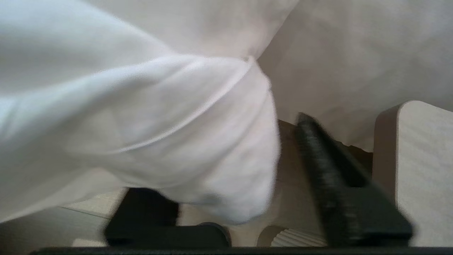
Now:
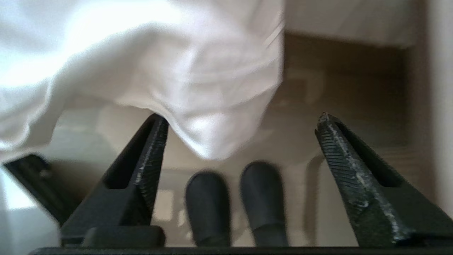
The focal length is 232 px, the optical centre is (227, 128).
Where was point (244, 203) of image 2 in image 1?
out of view
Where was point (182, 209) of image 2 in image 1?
out of view
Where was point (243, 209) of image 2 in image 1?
out of view
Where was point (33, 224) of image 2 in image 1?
out of view
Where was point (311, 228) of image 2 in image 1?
out of view
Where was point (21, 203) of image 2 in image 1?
out of view
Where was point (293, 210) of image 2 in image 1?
out of view
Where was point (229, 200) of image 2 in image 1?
out of view
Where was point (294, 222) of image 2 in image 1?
out of view
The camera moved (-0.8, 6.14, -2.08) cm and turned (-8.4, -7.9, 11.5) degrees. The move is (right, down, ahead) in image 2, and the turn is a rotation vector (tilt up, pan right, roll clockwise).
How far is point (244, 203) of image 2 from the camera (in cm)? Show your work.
In image 1: out of view, so can't triangulate
Depth by eye ~ 62.7 cm
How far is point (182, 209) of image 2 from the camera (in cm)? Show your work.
In image 1: out of view, so can't triangulate
Depth by eye ~ 63.9 cm
